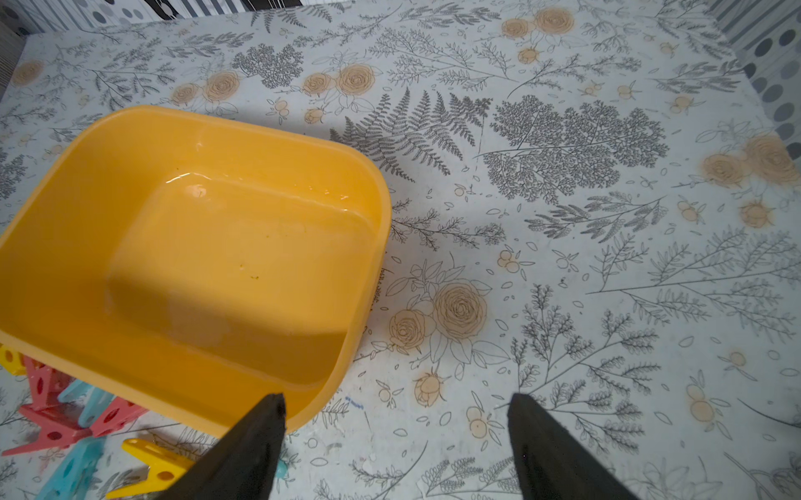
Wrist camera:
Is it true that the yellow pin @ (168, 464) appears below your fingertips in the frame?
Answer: Yes.
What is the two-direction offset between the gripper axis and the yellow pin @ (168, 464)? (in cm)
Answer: Left: 14.8 centimeters, then down: 10.9 centimeters.
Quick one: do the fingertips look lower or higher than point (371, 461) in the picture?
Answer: Higher.
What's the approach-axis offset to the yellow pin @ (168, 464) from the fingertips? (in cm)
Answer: ~4.0 centimeters.
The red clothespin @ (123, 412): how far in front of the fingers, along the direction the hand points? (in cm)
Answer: ~6.5 centimeters.
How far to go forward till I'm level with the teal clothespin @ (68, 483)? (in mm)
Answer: ~38 millimeters.
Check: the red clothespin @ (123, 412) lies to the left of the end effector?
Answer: Yes.
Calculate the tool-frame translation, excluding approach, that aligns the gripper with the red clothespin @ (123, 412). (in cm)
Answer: Left: 19.4 centimeters, then down: 9.6 centimeters.
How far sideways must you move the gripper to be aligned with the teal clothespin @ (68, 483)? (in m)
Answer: Left: 0.220 meters.
